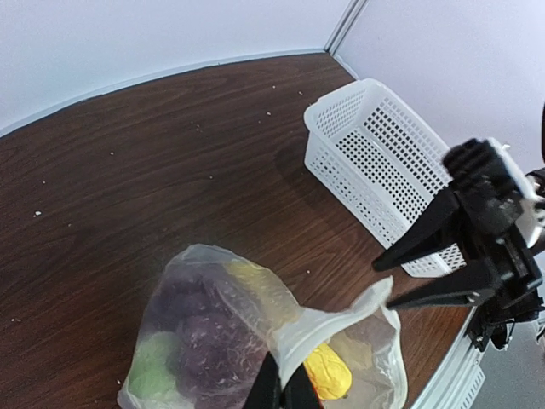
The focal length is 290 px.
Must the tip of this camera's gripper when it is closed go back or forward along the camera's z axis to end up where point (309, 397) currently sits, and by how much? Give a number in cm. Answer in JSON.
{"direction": "back", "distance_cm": 3.0}

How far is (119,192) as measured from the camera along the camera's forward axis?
13.51 inches

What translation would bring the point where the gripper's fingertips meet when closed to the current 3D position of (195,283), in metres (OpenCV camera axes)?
(-0.094, 0.024, 0.208)

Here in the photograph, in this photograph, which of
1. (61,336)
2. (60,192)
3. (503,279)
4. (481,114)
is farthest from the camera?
(481,114)

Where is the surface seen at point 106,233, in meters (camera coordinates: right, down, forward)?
(-0.216, 0.026, 0.314)

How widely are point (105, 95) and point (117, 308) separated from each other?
35.1 centimetres

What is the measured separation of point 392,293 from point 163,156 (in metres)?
0.409

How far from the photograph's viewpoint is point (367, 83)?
48.3cm

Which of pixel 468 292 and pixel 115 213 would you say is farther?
pixel 115 213

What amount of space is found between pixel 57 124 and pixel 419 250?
20.13 inches

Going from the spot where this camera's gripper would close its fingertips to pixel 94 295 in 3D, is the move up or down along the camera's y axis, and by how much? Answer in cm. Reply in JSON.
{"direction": "down", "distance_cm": 4.2}

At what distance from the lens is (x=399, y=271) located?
44.4 cm

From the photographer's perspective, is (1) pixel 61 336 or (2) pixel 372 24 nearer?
(1) pixel 61 336

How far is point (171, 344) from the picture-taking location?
25.9 cm

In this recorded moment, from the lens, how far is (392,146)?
1.785 feet

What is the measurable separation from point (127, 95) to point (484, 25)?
735 millimetres

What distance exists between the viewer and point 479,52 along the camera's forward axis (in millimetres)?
460

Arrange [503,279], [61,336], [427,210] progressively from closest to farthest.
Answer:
[503,279] < [427,210] < [61,336]

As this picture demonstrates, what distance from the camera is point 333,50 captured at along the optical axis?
2.343ft

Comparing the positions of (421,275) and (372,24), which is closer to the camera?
(421,275)

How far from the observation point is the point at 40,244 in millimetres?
273

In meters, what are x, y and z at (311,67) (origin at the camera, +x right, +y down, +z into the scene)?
(0.077, -0.353, 0.633)

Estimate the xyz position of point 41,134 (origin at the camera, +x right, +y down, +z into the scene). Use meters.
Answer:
(-0.374, -0.124, 0.330)

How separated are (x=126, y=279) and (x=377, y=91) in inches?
20.87

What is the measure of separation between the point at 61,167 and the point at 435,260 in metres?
0.545

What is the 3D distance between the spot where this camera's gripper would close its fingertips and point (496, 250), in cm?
14.6

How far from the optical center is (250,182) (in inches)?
16.57
